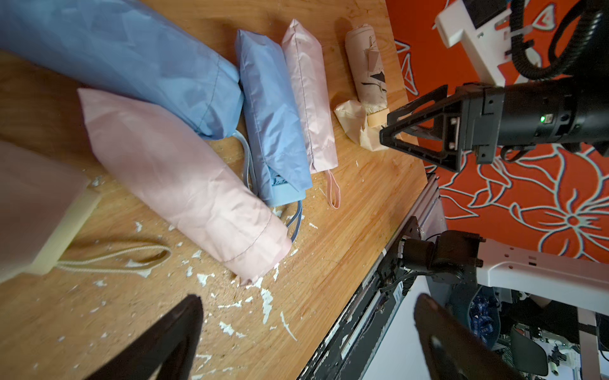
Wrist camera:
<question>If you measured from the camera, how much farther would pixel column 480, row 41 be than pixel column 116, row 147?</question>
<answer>2.6 inches</answer>
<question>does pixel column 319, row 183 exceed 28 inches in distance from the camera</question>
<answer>No</answer>
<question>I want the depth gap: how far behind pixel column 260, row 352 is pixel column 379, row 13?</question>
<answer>9.3 inches</answer>
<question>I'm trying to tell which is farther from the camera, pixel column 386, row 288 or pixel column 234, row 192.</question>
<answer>Pixel column 386, row 288</answer>
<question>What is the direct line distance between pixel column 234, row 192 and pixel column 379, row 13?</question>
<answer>20.8 inches</answer>
